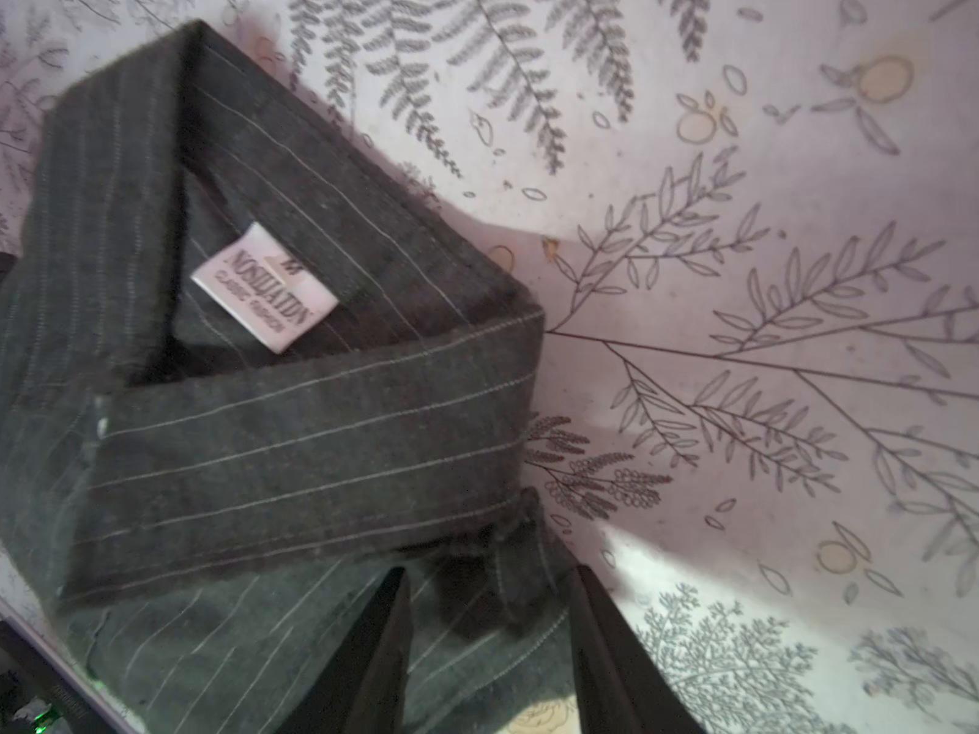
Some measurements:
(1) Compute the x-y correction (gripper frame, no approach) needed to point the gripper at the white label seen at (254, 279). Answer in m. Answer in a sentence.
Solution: The alignment correction needed for the white label seen at (254, 279) in the gripper's own frame is 0.061 m left and 0.056 m up.
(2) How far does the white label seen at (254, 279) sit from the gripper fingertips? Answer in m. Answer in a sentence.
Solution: The Euclidean distance from the gripper fingertips to the white label seen at (254, 279) is 0.094 m.
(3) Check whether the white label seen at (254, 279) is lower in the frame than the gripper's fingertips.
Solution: No.
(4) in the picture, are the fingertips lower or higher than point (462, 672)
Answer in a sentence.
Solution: In the picture, the fingertips appear higher than point (462, 672).
